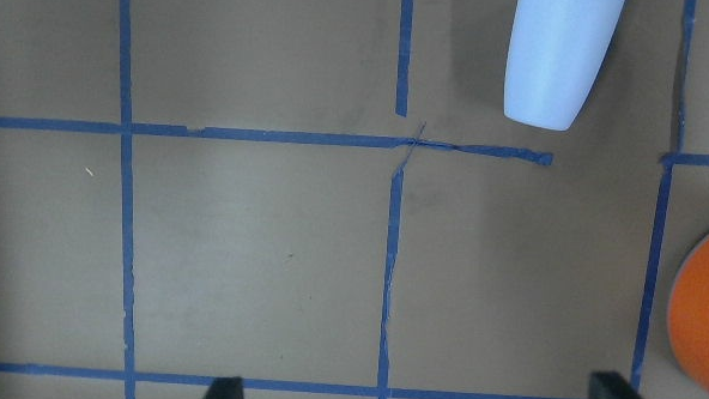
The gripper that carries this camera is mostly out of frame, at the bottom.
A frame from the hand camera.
Quick one: lateral offset from the jaws to the cup located at (564, 23), in cm? Number only. Count right as positive.
=> 12.7
According to the camera on the gripper, do we move up or down to point at the cup located at (564, 23)?
=> up
Distance of the cup located at (564, 23) from the lens, in cm? Number only.
=> 40.6
